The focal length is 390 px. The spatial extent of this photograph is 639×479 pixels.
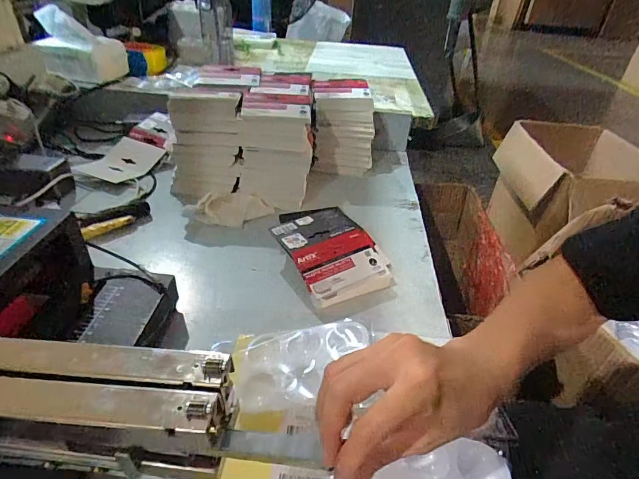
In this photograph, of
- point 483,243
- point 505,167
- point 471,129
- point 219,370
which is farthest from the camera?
point 471,129

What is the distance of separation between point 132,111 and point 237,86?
0.848 feet

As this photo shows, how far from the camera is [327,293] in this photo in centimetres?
45.6

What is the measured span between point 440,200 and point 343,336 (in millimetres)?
671

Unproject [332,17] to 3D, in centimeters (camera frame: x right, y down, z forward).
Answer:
(7.0, -120.2, 213.5)

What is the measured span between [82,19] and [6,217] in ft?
4.544

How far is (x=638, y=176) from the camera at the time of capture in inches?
58.40

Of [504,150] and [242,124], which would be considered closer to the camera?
[242,124]

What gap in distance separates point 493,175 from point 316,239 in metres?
1.888

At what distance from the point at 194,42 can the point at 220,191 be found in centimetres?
65.2

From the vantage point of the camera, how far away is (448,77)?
244.2 cm

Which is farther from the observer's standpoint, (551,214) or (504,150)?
(504,150)

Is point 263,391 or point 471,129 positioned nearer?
point 263,391

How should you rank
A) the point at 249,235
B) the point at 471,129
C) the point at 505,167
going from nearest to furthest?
the point at 249,235
the point at 505,167
the point at 471,129

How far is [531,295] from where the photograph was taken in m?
0.346

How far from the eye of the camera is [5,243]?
33.8 centimetres

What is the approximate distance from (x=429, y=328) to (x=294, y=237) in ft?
0.642

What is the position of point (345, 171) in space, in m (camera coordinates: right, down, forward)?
(0.049, -0.127, 0.736)

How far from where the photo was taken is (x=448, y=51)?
2185mm

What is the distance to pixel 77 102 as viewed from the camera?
2.627 feet

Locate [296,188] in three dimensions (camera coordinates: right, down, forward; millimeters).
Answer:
(-36, -82, 627)

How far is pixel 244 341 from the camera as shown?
404mm

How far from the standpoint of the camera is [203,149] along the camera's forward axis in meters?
0.609
